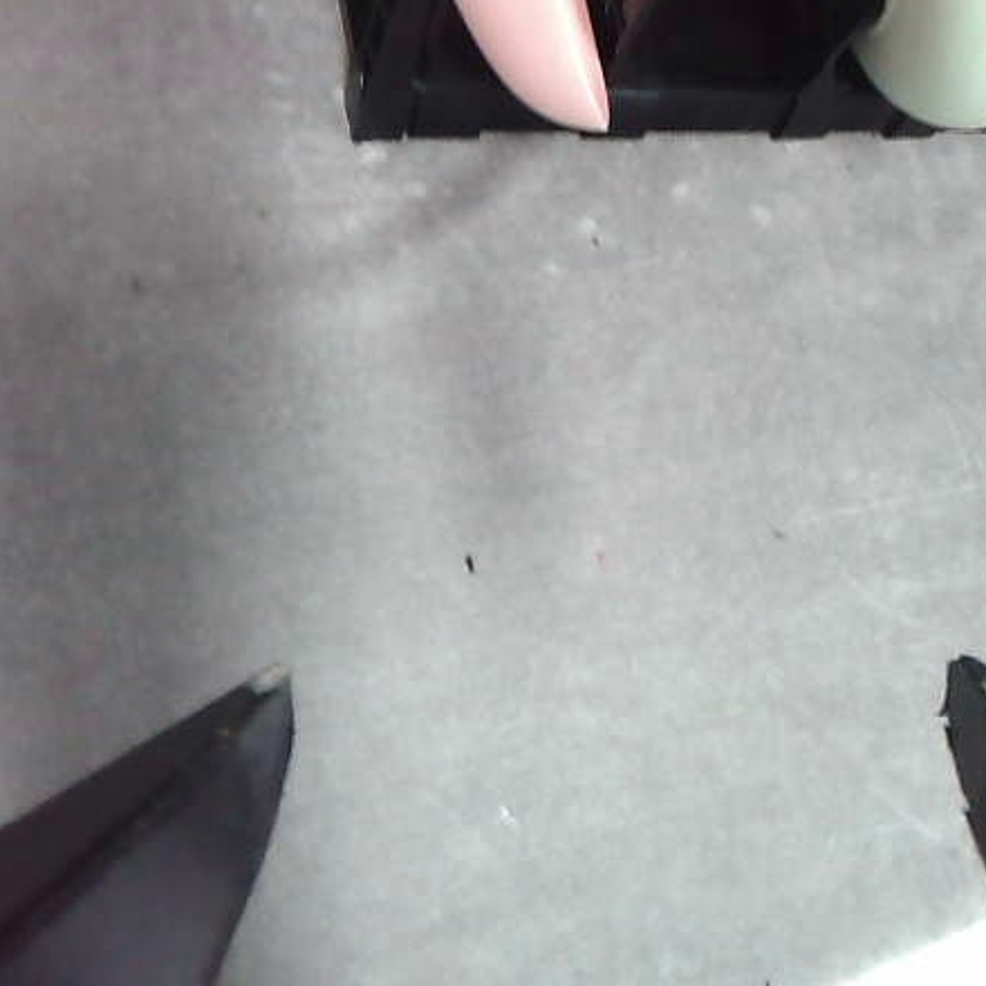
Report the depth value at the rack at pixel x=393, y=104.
31.8 centimetres
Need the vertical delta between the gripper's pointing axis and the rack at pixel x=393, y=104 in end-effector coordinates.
up: 6.0 centimetres
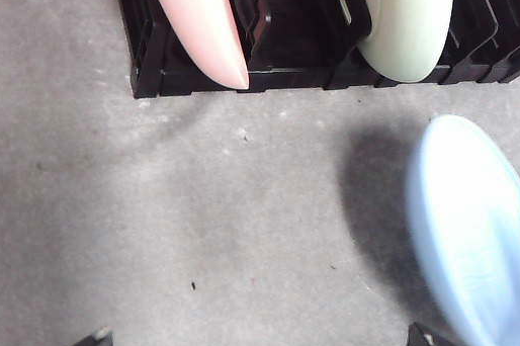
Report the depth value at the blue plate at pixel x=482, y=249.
39.3 centimetres
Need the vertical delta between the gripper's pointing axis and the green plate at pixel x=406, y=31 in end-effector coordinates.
up: 8.6 centimetres
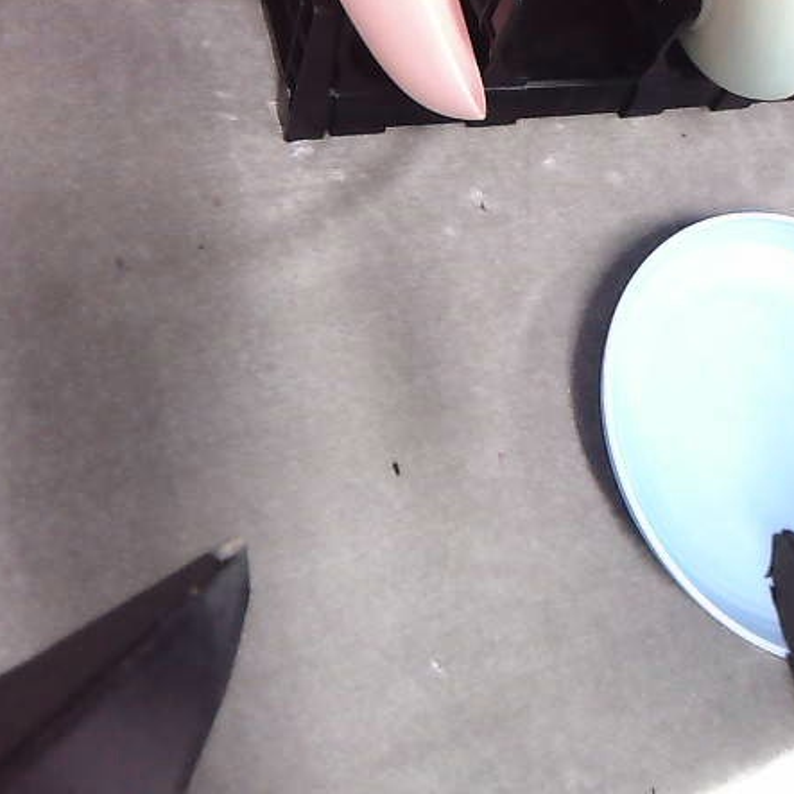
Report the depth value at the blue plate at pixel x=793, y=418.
38.8 centimetres
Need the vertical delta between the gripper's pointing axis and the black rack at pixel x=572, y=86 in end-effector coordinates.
up: 6.0 centimetres
